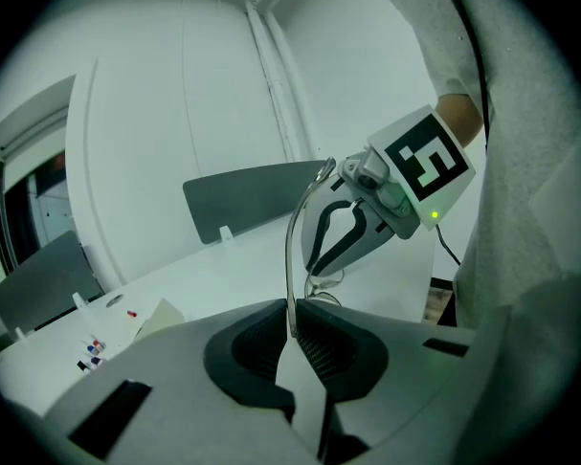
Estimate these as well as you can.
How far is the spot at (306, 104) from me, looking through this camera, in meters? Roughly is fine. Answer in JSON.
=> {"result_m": 0.80}
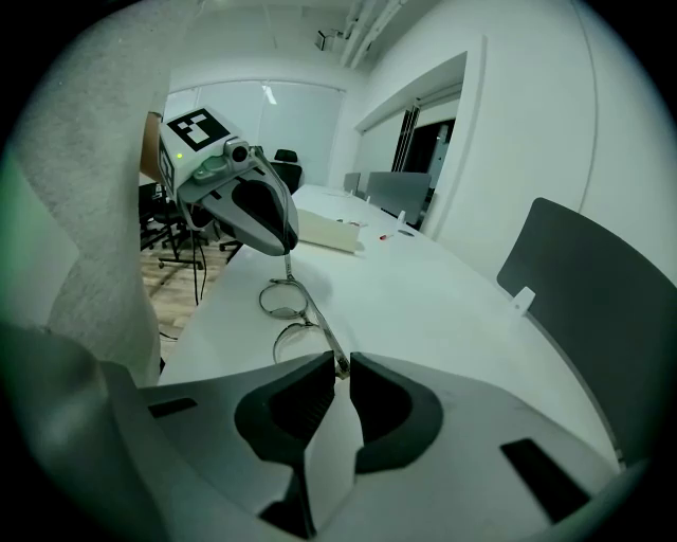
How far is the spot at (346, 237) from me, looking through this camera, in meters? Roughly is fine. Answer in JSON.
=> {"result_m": 0.30}
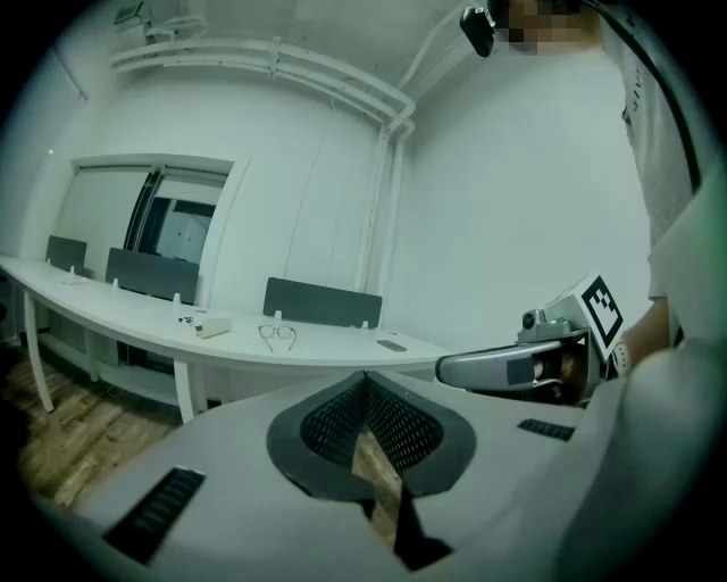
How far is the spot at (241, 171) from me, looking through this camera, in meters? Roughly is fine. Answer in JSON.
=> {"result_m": 0.93}
